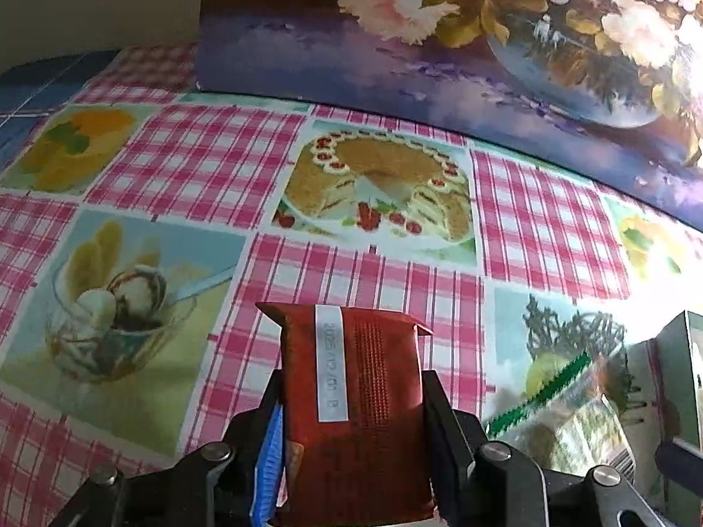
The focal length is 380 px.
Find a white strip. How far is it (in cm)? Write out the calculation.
Location: (329, 342)
Edges: (326, 305), (333, 421)
Span in the image = √((333 - 326)² + (421 - 305)²) = 116 px
Physical span ≈ 3.6 cm
Depth = focal length × physical span / span in the image = 380 × 3.6 / 116 = 11.8 cm
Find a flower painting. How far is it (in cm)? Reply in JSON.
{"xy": [570, 13], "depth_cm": 19.8}
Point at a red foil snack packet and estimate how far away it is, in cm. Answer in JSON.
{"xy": [353, 415], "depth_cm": 10.2}
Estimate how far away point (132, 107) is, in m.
0.263
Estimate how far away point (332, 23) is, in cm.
23.8
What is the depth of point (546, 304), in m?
0.197
